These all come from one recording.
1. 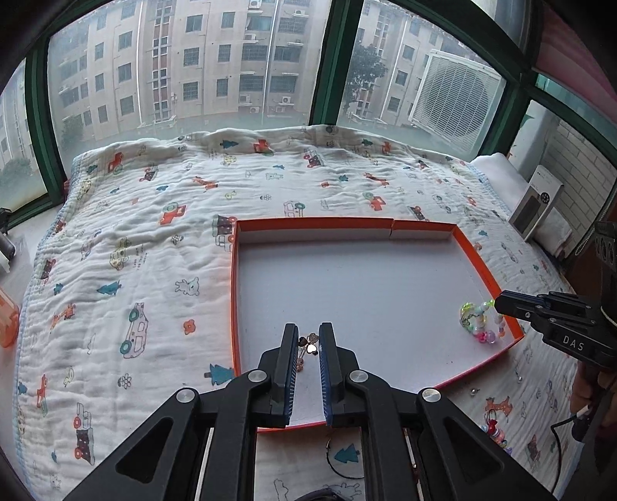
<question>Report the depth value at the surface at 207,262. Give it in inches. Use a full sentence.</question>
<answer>The surface at 207,262 is at a depth of 9 inches.</answer>
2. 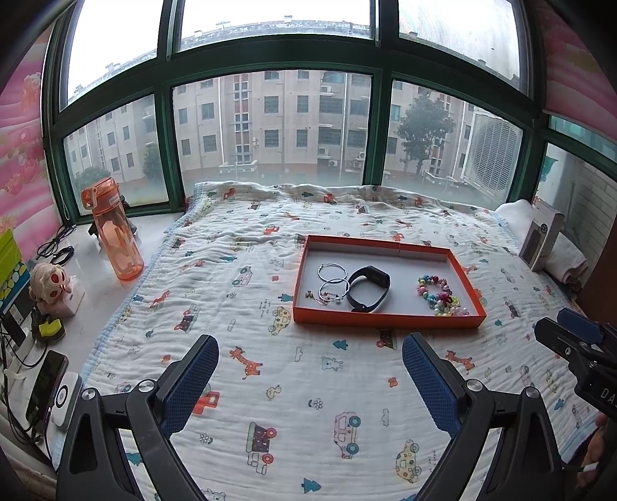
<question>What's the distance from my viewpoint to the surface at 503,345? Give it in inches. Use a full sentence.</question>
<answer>The surface at 503,345 lies at roughly 11 inches from the camera.</answer>
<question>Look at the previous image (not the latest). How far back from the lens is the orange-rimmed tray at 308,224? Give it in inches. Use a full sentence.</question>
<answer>The orange-rimmed tray at 308,224 has a depth from the camera of 10 inches.</answer>
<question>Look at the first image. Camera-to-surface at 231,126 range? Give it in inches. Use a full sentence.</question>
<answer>Along the camera's viewing axis, the surface at 231,126 is 15 inches out.</answer>
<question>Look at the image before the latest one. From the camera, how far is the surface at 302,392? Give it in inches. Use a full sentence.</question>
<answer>Along the camera's viewing axis, the surface at 302,392 is 6 inches out.</answer>
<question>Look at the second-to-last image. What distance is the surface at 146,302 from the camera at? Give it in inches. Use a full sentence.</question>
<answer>Seen from the camera, the surface at 146,302 lies at a depth of 7 inches.</answer>
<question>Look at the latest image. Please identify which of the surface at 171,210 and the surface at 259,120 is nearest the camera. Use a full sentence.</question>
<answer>From the camera's viewpoint, the closer of the surface at 171,210 and the surface at 259,120 is the surface at 259,120.</answer>
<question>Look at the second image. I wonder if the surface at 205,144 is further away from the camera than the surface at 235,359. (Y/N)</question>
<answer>Y</answer>
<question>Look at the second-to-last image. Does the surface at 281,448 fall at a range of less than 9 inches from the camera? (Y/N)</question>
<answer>Y</answer>
